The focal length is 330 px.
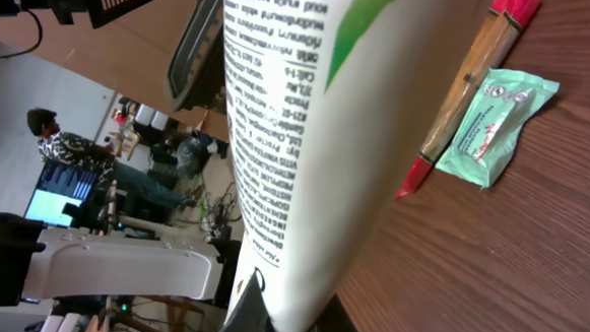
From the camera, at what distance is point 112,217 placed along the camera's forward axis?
89.28 inches

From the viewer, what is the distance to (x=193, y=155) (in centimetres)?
339.0

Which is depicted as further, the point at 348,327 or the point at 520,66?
the point at 520,66

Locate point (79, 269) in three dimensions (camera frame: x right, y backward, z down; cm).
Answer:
(-22.3, -33.6, 10.7)

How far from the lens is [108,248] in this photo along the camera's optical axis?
35.5 cm

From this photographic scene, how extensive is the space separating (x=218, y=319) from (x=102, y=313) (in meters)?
0.777

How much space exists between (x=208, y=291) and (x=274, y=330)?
37.0 cm

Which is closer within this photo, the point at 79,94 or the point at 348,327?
the point at 348,327

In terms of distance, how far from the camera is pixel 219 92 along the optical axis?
1.410ft

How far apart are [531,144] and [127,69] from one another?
0.816 metres

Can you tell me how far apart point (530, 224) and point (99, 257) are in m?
0.435

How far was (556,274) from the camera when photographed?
28.5 centimetres

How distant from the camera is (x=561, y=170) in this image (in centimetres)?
30.9

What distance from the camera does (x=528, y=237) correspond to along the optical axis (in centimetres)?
31.1

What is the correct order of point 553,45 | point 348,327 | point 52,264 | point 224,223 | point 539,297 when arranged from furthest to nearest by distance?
point 224,223, point 553,45, point 52,264, point 539,297, point 348,327

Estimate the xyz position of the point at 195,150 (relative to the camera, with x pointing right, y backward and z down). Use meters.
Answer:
(-1.026, -3.376, -0.157)

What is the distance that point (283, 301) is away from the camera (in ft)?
0.226

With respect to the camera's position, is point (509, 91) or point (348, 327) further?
point (509, 91)

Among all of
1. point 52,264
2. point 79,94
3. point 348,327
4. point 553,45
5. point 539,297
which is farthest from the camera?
point 79,94

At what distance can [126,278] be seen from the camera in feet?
1.198

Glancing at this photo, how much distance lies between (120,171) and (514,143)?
3.346m

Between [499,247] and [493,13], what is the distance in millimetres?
257

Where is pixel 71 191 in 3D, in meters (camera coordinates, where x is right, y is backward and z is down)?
(-1.772, -2.566, 0.202)
